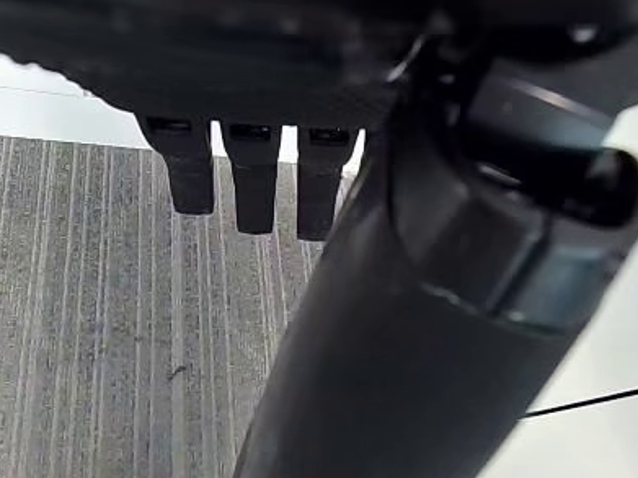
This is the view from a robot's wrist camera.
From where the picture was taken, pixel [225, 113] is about 3.5 inches away.
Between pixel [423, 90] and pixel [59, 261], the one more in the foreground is pixel [423, 90].
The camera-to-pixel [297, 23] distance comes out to 2.1 inches.
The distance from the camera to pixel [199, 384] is 24.4 inches.
